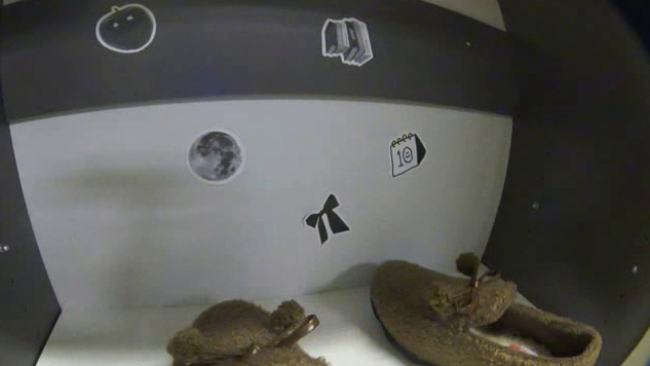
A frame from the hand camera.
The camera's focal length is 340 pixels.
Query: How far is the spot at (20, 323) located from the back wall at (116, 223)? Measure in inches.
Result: ~4.7 in
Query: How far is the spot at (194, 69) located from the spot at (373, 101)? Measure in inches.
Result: ~5.2 in
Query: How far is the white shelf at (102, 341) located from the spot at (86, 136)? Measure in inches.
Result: ~7.4 in
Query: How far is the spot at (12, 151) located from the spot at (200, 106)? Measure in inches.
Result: ~6.1 in
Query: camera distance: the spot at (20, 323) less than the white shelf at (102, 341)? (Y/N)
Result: Y
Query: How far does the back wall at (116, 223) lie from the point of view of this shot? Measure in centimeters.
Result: ~21.0 cm
